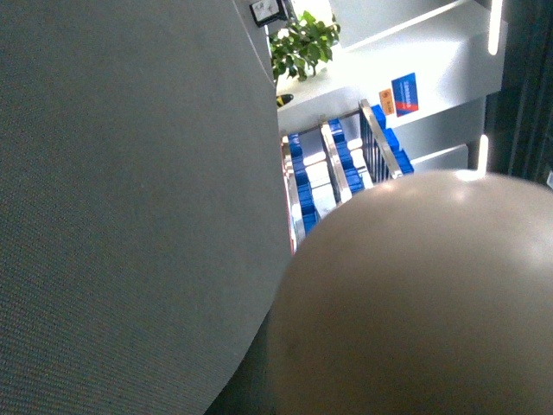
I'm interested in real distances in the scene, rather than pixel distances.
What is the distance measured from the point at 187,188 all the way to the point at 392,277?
0.37 meters

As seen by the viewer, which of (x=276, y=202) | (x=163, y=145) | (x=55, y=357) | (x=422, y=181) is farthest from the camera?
(x=276, y=202)

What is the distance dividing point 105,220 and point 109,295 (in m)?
0.06

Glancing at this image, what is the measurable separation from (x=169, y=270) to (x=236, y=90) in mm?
579

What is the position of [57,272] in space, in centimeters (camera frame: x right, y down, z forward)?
(-13.6, 3.4, 20.7)

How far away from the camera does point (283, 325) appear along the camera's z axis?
80 millimetres

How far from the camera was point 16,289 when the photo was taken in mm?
181

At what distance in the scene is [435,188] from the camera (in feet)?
0.26

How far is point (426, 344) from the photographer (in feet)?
0.21

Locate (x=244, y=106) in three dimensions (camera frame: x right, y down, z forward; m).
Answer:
(-0.095, -0.255, 0.817)

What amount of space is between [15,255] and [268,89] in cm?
115.2

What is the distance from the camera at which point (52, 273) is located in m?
0.20

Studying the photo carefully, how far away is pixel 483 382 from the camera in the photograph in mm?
60

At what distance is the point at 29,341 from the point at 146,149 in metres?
0.21

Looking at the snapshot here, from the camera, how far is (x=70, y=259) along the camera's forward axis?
0.716 feet

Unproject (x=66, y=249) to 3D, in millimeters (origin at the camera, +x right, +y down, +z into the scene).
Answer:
(-137, 21, 218)

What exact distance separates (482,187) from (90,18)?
0.38m

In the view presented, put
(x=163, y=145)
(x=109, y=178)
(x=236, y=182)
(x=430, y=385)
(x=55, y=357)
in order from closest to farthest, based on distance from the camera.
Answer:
1. (x=430, y=385)
2. (x=55, y=357)
3. (x=109, y=178)
4. (x=163, y=145)
5. (x=236, y=182)

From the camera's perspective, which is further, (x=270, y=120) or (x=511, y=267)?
(x=270, y=120)

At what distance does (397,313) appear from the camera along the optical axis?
66 mm

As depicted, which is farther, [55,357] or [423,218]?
[55,357]

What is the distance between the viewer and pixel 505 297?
0.06 meters

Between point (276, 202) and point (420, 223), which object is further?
point (276, 202)
